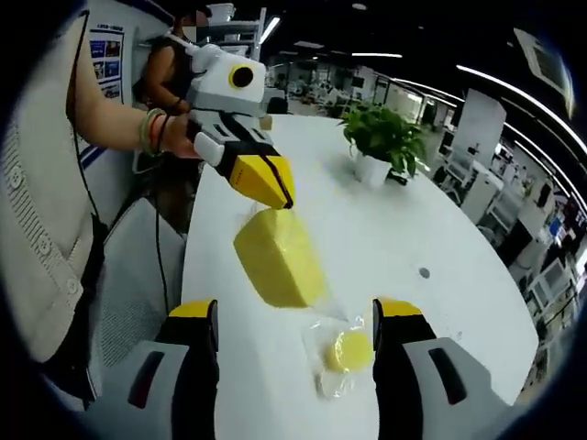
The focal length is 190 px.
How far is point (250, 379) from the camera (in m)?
0.234
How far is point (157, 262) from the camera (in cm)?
33.3
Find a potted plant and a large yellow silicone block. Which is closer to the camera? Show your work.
Potted plant: at (388, 142), depth ≈ 59.6 cm
Large yellow silicone block: at (273, 247), depth ≈ 15.4 cm
Compare the depths: 15.4 < 59.6
Answer: large yellow silicone block
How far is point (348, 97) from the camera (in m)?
4.895
